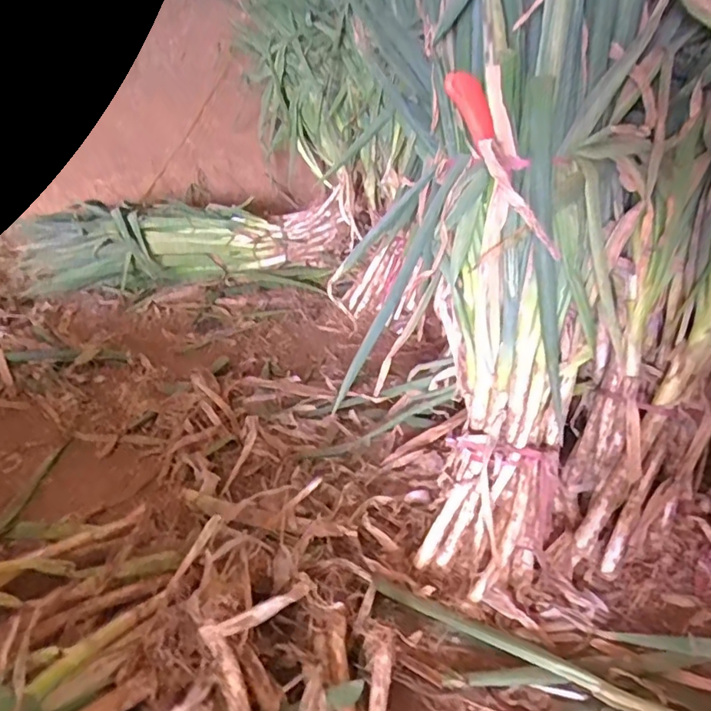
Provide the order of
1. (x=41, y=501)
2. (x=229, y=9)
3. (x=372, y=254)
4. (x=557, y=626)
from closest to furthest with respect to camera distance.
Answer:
1. (x=557, y=626)
2. (x=41, y=501)
3. (x=372, y=254)
4. (x=229, y=9)

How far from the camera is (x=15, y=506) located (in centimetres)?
98.6

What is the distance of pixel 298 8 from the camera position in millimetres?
1894

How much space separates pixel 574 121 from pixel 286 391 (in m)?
0.74

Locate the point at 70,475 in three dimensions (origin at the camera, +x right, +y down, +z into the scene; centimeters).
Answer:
(-52.7, 22.2, 104.0)

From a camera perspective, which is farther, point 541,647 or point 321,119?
point 321,119

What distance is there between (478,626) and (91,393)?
38.52 inches

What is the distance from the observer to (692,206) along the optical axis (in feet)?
2.26

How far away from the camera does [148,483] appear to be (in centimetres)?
98.1

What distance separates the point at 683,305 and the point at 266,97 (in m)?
1.73

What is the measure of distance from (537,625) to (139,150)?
7.546 feet

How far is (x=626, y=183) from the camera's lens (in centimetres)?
62.7

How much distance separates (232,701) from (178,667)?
0.06 m

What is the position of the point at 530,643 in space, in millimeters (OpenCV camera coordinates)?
(210, 344, 673)

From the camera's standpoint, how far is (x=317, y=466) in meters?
0.96

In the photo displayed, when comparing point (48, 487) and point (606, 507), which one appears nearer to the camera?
point (606, 507)

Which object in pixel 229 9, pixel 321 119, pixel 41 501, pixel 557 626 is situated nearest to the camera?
pixel 557 626

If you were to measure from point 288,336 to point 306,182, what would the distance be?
37.36 inches

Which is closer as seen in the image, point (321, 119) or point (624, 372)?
point (624, 372)

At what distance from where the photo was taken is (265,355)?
1.36 m

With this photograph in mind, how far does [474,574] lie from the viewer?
2.397ft

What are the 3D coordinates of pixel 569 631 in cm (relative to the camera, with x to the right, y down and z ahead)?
(26.2, 33.8, 68.9)

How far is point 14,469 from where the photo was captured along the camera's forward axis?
1064mm
